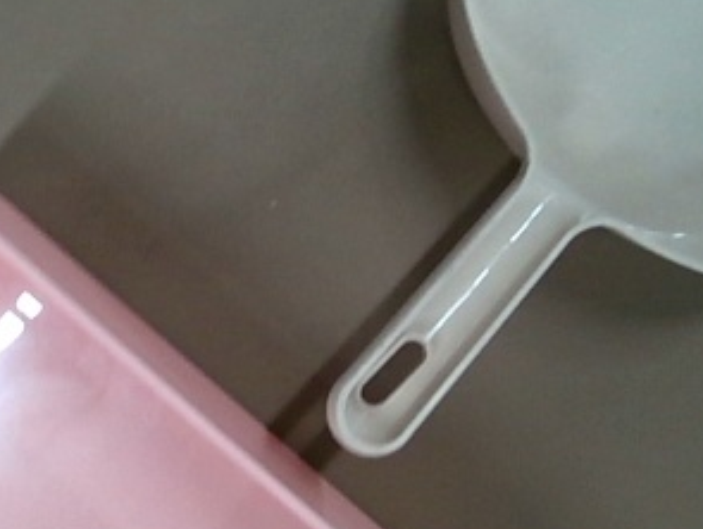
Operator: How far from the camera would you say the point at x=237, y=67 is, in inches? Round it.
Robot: The camera is 16 in from the point at x=237, y=67.
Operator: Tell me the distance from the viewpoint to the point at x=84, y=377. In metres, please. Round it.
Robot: 0.40 m, roughly.
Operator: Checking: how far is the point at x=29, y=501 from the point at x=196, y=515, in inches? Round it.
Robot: 3 in or so.
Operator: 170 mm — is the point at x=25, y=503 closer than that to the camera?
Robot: No.
